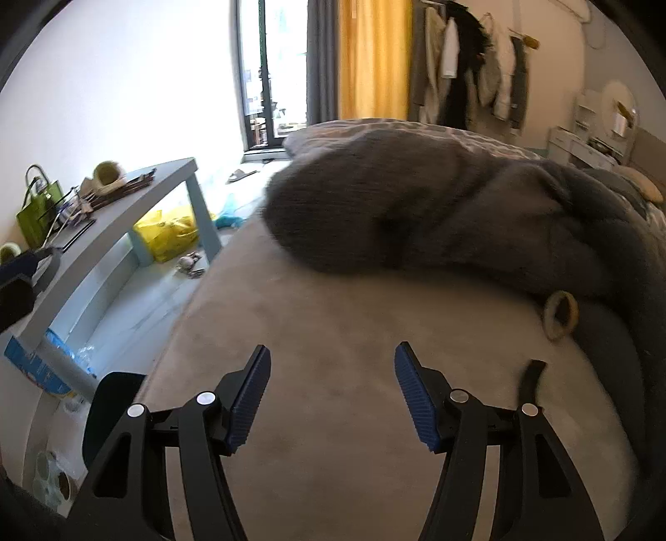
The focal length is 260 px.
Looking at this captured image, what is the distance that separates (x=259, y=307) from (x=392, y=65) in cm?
178.7

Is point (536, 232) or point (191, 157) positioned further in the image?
point (191, 157)

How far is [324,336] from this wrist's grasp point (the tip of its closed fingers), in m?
0.08

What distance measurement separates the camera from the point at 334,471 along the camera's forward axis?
0.424ft

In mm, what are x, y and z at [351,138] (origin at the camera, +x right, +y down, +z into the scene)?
(18, -136, 216)

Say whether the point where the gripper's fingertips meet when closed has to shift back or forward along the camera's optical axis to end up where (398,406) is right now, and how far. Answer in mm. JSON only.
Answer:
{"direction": "forward", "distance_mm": 37}

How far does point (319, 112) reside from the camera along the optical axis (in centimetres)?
150.1

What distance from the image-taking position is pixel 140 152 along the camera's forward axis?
2.909 feet

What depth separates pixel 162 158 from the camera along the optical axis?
106.2cm

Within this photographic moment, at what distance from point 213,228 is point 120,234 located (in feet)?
1.38

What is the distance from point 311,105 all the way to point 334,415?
1844mm

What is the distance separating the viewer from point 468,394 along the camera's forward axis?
72mm

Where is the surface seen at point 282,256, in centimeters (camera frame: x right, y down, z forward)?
(-5.8, -2.9, 29.1)

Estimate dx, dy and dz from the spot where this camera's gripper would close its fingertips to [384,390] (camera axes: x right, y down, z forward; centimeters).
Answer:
(3.8, 4.5, 4.8)

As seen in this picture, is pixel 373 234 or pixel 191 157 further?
pixel 191 157

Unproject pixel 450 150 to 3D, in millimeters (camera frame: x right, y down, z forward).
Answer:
(124, -138, 223)

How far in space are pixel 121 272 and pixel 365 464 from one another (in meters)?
1.25

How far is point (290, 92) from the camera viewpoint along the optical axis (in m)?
1.68

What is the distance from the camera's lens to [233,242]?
0.33 metres

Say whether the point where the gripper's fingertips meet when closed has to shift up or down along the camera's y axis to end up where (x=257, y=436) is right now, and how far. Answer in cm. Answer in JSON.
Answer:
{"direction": "down", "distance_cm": 6.8}

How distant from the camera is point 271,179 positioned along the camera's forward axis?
0.718 ft

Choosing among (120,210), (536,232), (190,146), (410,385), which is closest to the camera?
(410,385)

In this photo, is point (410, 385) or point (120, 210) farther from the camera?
point (120, 210)

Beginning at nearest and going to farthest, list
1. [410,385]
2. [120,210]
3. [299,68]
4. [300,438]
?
[410,385], [300,438], [120,210], [299,68]

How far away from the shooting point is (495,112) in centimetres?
121.9

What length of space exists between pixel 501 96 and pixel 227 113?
2.02m

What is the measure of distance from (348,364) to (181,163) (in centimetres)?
76.4
